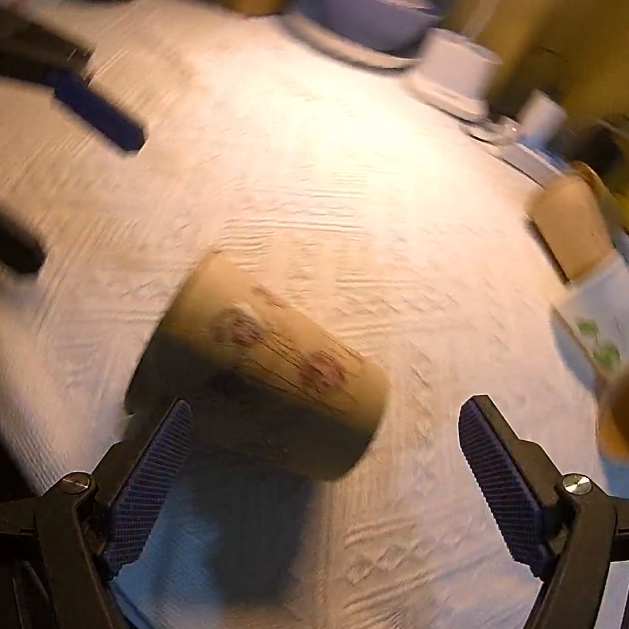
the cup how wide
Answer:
0.056 m
